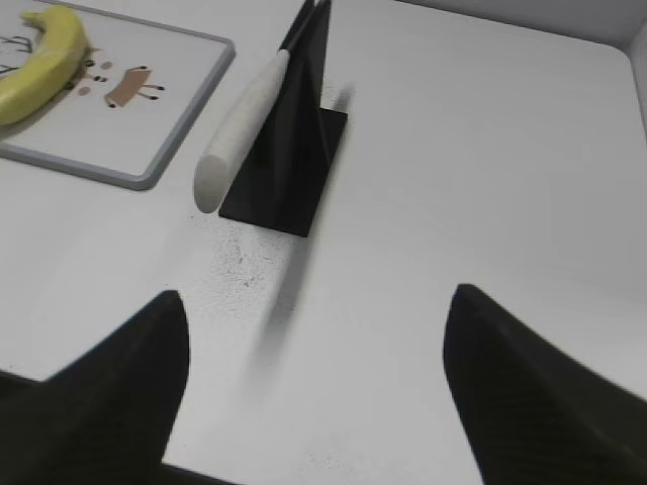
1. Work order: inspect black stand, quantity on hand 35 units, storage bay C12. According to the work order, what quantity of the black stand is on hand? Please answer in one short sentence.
The quantity on hand is 35 units.
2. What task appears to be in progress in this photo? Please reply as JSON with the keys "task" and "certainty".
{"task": "Possibly approaching the black stand to grasp the pale, elongated object at it", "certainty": "low"}
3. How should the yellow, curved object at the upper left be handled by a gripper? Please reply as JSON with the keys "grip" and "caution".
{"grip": "Close gently around the middle of the object", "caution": "Avoid squeezing hard, as it may bruise or deform"}
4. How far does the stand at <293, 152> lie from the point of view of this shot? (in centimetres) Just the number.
41.4
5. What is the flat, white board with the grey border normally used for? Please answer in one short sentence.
A board of this kind is normally used as a surface for cutting or preparing food.
